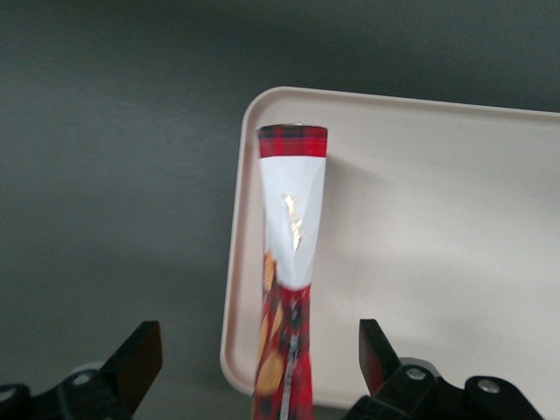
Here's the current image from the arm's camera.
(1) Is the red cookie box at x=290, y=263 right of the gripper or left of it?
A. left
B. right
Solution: B
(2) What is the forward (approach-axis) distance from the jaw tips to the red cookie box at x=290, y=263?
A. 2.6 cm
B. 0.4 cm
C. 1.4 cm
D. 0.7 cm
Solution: A
